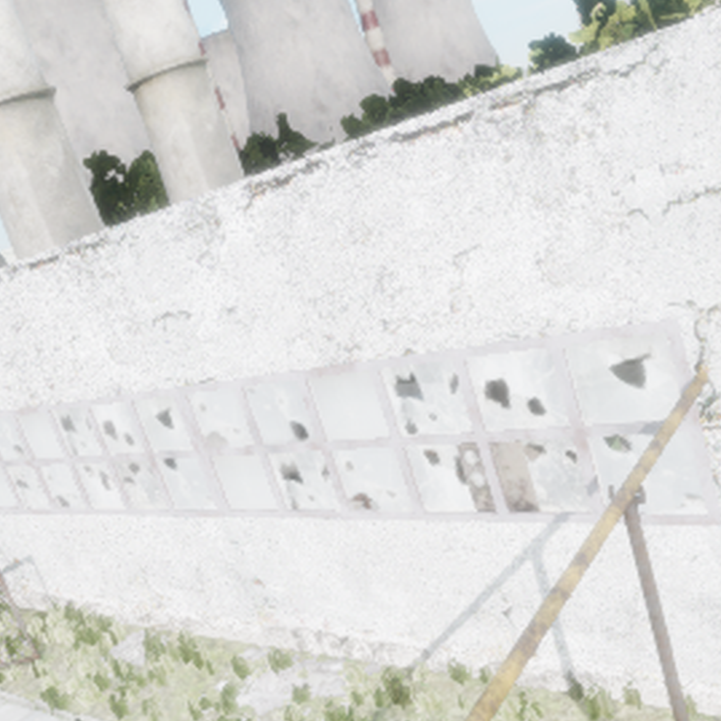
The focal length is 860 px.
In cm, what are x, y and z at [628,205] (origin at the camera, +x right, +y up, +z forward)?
(268, 156, 939)

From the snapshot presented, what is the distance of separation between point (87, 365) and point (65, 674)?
6507 mm

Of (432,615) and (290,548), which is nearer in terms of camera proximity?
(432,615)

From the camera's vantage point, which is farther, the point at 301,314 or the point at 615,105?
the point at 301,314

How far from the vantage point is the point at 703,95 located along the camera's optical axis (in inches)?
342

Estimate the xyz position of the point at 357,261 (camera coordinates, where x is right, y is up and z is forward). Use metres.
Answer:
(-0.11, 1.26, 11.36)

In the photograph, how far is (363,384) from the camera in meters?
13.0

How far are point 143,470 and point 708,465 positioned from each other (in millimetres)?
17963

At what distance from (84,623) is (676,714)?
46.1 ft

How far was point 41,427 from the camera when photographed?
22.0 meters

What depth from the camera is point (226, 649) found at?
1574 centimetres

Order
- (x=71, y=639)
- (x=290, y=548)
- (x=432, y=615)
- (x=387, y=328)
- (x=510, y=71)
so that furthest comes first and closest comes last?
(x=510, y=71)
(x=71, y=639)
(x=290, y=548)
(x=432, y=615)
(x=387, y=328)

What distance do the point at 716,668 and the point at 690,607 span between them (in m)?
0.87

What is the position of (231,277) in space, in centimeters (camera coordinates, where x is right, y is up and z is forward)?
(-197, 119, 1261)

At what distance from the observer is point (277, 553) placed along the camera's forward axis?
1437cm

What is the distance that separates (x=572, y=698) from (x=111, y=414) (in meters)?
15.9

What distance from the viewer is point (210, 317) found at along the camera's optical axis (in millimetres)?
13145

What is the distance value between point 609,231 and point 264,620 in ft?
30.9

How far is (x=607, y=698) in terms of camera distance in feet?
37.3

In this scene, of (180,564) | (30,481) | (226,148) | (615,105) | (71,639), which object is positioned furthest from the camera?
(226,148)

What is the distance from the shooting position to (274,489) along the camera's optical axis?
13.9 m

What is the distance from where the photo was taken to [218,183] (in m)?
29.7

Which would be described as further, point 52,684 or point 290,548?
point 52,684
